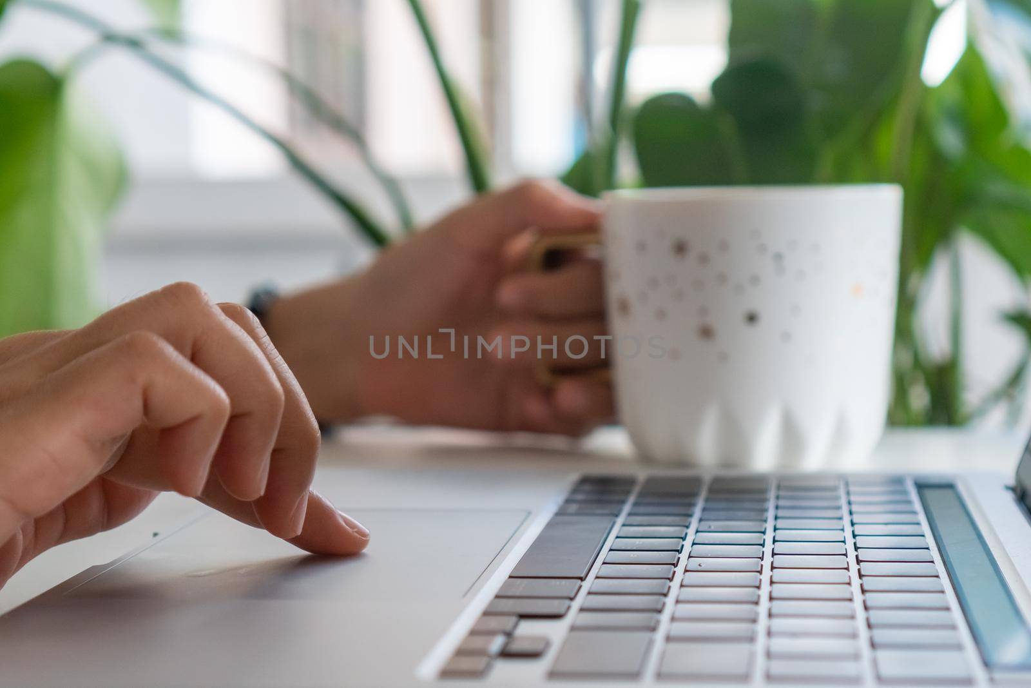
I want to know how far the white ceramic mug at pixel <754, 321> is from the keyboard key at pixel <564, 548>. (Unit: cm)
13.3 centimeters
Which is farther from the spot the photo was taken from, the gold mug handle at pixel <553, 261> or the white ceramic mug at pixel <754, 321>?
the gold mug handle
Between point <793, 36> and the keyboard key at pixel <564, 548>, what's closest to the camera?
the keyboard key at pixel <564, 548>
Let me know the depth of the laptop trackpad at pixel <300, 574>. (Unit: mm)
382 millimeters
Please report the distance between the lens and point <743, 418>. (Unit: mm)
507 millimeters
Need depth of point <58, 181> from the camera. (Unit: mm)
600 millimeters
